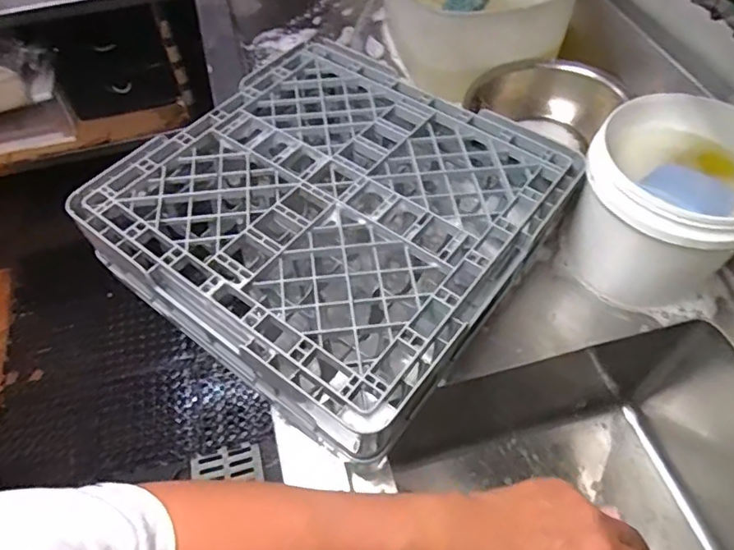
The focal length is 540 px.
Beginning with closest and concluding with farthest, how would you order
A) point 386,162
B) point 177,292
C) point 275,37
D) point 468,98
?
1. point 177,292
2. point 386,162
3. point 468,98
4. point 275,37

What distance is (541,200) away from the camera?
0.680 meters

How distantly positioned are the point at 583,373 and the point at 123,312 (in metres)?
1.411

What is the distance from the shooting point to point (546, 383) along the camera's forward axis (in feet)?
3.079

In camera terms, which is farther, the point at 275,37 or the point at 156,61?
the point at 156,61

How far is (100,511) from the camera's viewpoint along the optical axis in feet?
0.988

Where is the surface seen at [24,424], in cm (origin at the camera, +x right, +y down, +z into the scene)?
(-100.3, 43.9, 153.5)

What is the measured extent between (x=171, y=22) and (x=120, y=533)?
53.62 inches

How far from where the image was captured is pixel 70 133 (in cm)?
164.3

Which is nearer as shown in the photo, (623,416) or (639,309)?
(639,309)

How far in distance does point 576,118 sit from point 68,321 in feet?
5.212

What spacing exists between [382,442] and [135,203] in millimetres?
424

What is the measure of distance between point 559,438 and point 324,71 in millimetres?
740

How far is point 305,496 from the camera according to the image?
0.374 meters

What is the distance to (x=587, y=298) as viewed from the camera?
2.544ft

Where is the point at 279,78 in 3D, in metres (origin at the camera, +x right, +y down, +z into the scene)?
(-0.135, -0.301, 0.817)

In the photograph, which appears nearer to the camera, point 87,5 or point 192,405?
point 87,5

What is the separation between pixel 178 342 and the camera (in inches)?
66.10

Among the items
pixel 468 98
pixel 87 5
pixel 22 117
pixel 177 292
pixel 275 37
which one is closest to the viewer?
pixel 177 292

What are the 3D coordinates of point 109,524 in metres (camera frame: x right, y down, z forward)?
(-0.147, 0.143, 0.302)

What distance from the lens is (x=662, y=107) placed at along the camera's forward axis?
71.8cm

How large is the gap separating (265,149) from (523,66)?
48.4cm

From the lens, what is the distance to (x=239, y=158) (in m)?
0.729
